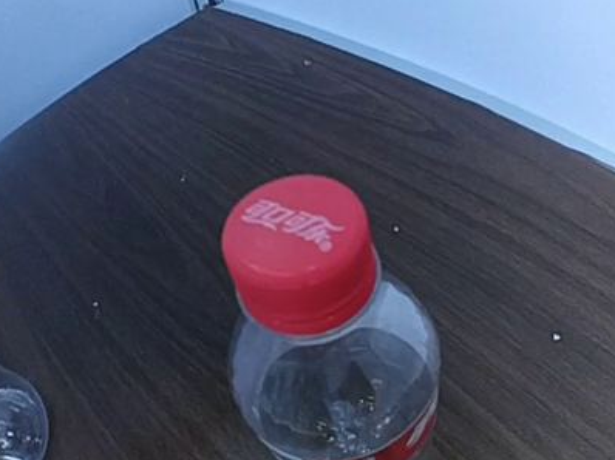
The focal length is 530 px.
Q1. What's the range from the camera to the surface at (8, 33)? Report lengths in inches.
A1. 18.4 inches

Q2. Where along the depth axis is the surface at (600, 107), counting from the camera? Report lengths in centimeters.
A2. 31.7 centimeters

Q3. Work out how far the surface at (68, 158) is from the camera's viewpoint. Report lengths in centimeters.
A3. 41.6 centimeters

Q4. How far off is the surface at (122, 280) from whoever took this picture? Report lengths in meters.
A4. 0.316 meters

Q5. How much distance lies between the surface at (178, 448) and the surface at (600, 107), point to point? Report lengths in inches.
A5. 13.3 inches

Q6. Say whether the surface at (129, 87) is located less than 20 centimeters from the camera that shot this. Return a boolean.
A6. False

